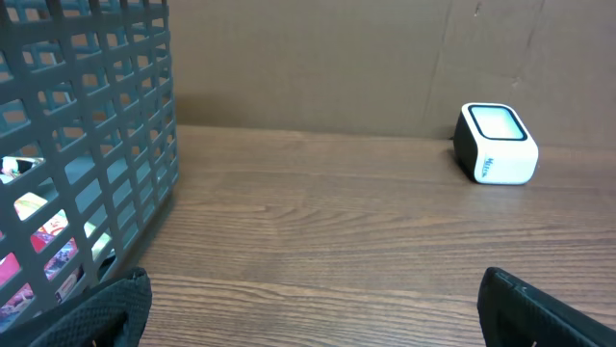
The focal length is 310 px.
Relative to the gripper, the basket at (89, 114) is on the left.
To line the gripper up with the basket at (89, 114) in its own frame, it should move 13.6 centimetres left and 2.1 centimetres up.
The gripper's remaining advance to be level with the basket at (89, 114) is 11.8 centimetres.
